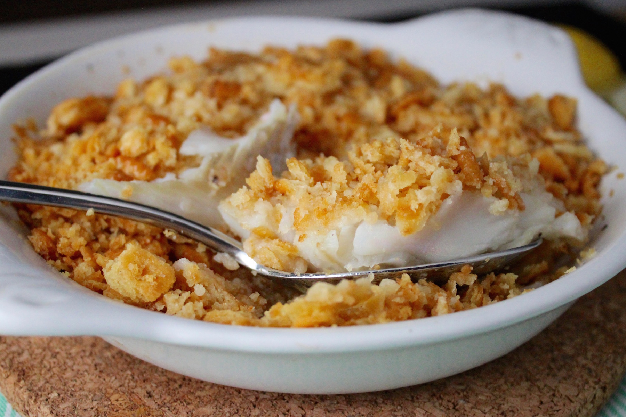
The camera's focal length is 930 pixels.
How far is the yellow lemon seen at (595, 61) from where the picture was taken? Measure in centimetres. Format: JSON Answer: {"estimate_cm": 40.8}
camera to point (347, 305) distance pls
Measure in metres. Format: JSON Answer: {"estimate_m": 0.230}
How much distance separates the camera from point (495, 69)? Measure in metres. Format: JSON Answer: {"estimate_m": 0.339}
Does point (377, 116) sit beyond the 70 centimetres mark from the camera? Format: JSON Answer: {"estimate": false}
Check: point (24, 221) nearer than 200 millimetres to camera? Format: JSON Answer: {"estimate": false}
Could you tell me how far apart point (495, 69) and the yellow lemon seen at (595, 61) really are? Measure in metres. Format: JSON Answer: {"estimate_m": 0.091}
